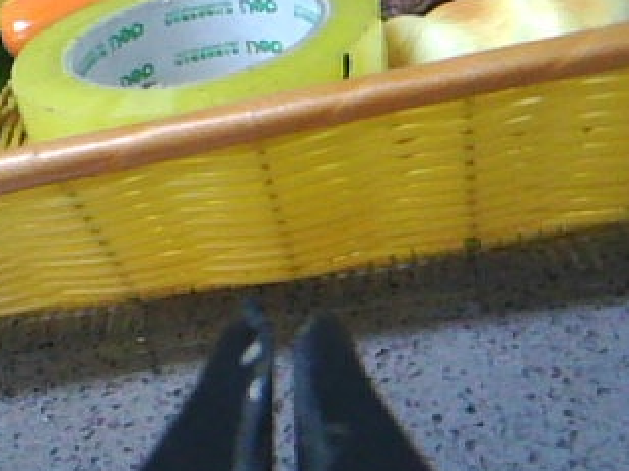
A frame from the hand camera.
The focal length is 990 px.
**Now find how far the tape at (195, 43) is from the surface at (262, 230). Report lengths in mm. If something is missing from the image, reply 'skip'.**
115 mm

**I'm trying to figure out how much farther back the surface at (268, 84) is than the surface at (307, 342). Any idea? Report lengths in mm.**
145 mm

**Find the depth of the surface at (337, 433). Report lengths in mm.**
87 mm

